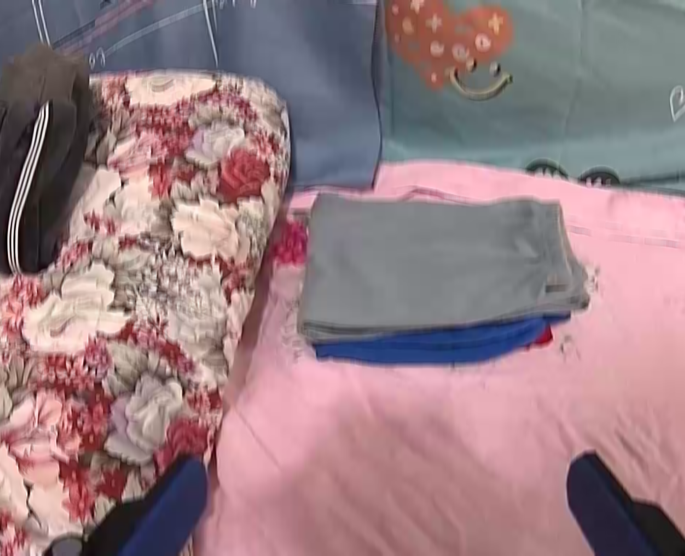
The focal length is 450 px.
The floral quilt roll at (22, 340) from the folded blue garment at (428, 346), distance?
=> approx. 34.1 centimetres
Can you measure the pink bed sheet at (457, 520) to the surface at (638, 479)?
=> approx. 16.5 centimetres
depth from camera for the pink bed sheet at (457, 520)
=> approx. 28.6 centimetres
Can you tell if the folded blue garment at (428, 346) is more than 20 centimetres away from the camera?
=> yes
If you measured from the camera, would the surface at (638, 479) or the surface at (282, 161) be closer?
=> the surface at (638, 479)
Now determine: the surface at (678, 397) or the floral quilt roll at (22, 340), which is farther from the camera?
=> the surface at (678, 397)
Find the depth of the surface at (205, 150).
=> approx. 41.2 centimetres
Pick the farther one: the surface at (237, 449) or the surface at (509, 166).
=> the surface at (509, 166)
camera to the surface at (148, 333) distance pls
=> approx. 30.4 centimetres
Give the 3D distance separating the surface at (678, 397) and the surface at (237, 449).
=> approx. 41.9 centimetres
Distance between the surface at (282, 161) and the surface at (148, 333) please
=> approx. 26.7 centimetres
